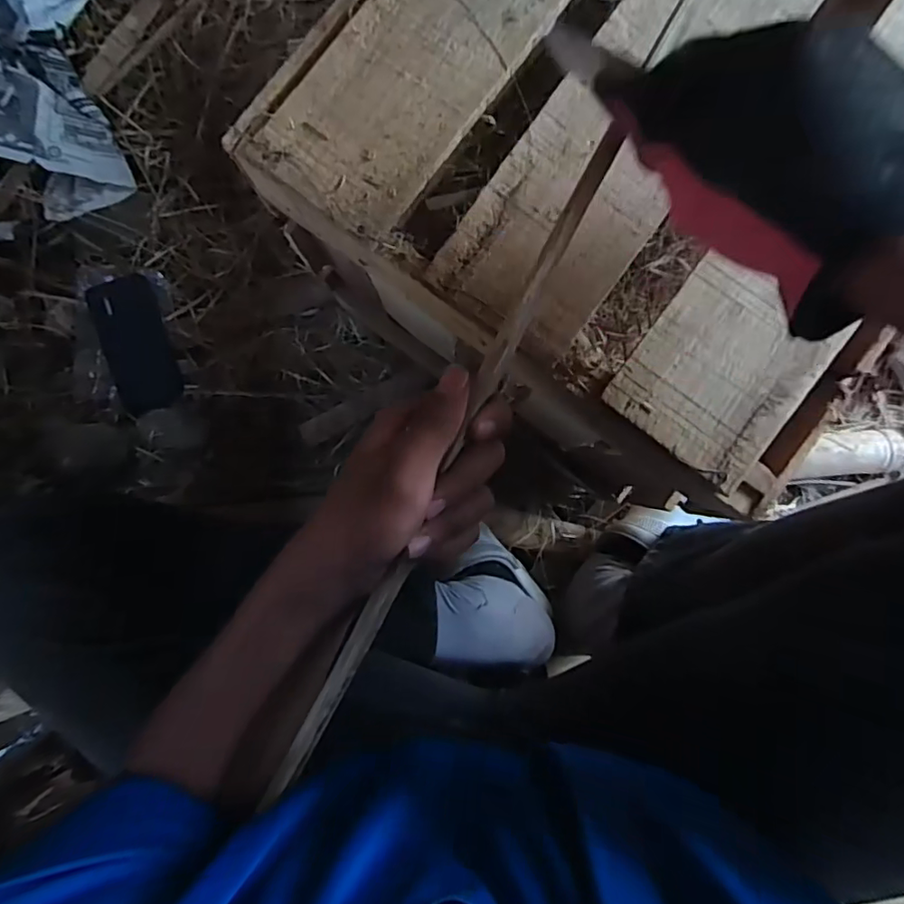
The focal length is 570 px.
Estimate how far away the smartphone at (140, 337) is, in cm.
72.1
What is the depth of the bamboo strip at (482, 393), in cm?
30.0
